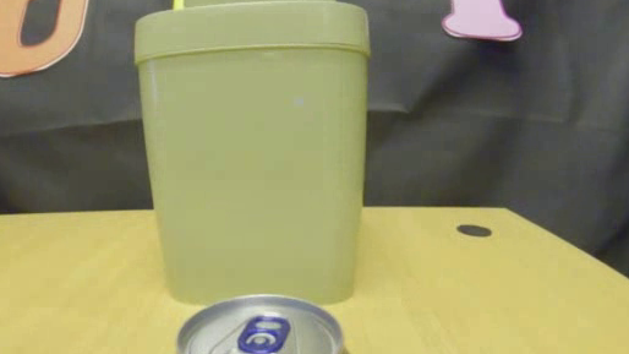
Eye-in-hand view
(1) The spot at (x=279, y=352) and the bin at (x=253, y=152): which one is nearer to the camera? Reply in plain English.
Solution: Between the spot at (x=279, y=352) and the bin at (x=253, y=152), the one closer to the camera is the spot at (x=279, y=352).
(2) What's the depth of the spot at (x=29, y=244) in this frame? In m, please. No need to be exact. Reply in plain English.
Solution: The depth of the spot at (x=29, y=244) is 0.49 metres.
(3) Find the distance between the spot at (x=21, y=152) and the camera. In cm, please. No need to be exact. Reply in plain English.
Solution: The camera sees the spot at (x=21, y=152) at a depth of 66 centimetres.
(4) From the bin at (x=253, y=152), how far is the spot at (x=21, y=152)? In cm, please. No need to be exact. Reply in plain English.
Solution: The segment joining the bin at (x=253, y=152) and the spot at (x=21, y=152) has a length of 67 centimetres.
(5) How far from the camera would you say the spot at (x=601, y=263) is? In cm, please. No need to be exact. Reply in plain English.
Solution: The z-distance from the camera to the spot at (x=601, y=263) is 44 centimetres.
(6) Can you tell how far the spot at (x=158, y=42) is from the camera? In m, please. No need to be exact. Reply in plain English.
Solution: From the viewpoint of this photo, the spot at (x=158, y=42) is 0.29 metres away.
